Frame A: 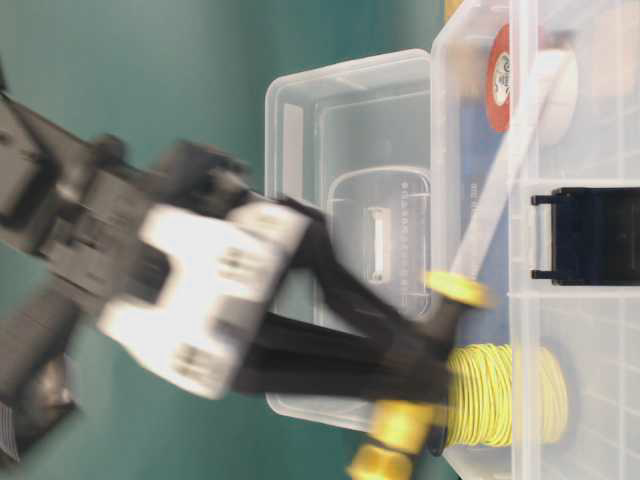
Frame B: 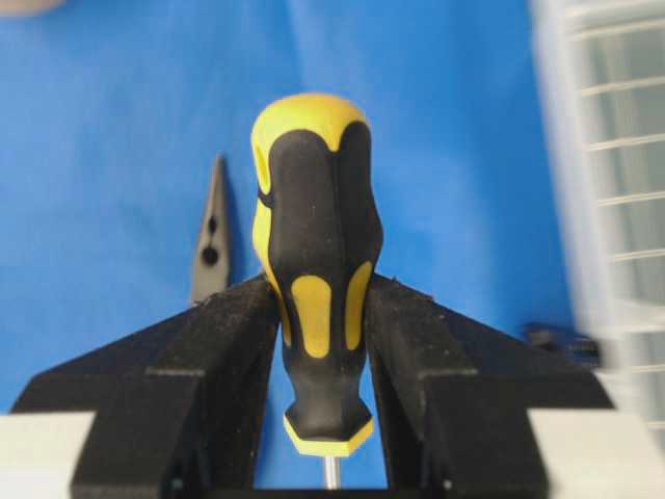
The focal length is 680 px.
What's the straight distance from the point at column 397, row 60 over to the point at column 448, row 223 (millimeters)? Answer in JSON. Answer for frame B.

{"value_mm": 77}

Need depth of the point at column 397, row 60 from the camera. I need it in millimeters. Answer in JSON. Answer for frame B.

{"value_mm": 303}

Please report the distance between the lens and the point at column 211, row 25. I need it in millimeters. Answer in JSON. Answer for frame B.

{"value_mm": 318}

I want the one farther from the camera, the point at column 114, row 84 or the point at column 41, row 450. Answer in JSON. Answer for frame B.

{"value": "point at column 114, row 84"}

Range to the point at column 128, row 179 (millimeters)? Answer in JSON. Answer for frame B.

{"value_mm": 331}

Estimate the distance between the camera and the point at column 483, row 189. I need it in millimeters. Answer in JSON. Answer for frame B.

{"value_mm": 299}

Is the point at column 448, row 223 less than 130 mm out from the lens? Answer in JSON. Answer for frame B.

{"value": false}

